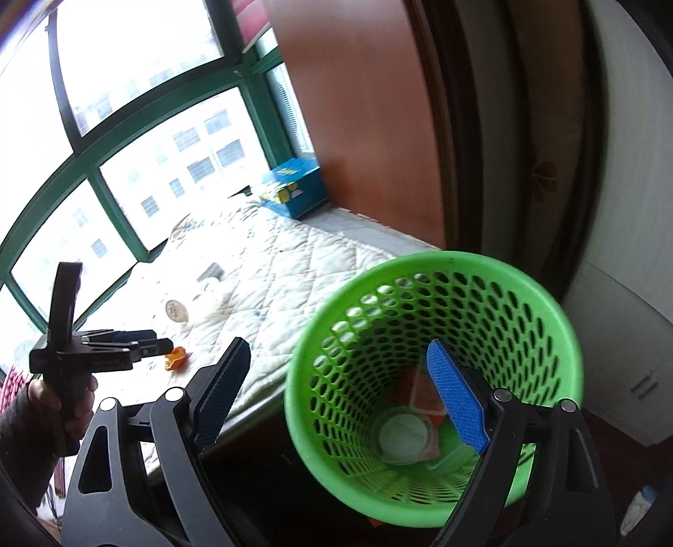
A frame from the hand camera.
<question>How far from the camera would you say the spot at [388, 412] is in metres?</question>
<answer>0.361 meters</answer>
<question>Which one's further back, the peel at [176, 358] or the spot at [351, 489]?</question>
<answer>The peel at [176, 358]</answer>
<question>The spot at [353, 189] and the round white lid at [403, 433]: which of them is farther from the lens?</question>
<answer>The spot at [353, 189]</answer>
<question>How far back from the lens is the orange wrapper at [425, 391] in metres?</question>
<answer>0.340 meters</answer>
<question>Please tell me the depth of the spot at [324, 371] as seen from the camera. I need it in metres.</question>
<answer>0.259 meters</answer>
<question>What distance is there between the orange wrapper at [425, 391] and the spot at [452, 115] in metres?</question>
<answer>0.369 meters</answer>
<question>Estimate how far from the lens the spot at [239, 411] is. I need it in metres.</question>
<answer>0.262 meters</answer>
